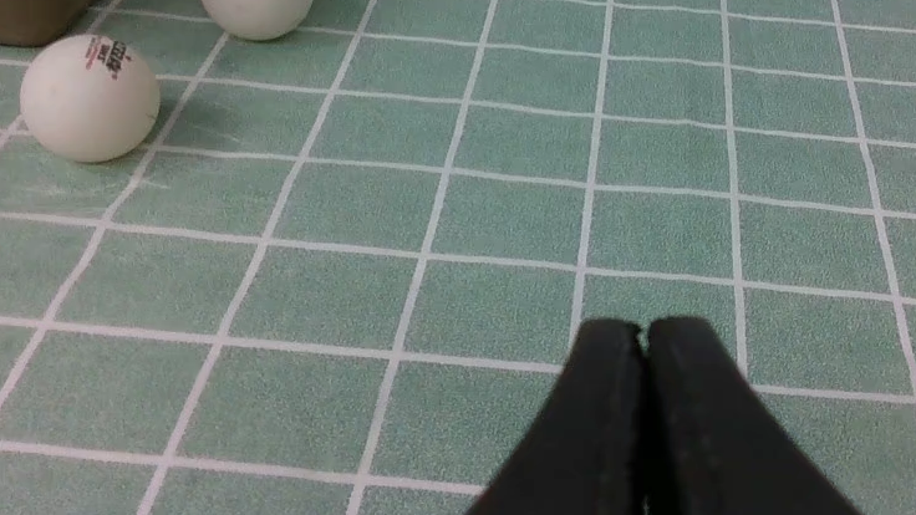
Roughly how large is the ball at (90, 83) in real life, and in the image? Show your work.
Real span ≈ 4.0 cm
Endpoints: (90, 35), (90, 162)
Apparent span = 162 − 35 = 127 px
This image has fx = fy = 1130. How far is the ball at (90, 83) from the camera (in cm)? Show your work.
Depth = focal length × real span ÷ apparent span = 1130 × 4.0 ÷ 127 = 35.6 cm
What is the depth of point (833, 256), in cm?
35.5
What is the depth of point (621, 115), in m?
0.407
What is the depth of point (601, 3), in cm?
47.0
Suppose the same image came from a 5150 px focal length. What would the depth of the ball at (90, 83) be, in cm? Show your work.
Depth = focal length × real span ÷ apparent span = 5150 × 4.0 ÷ 127 = 162.2 cm
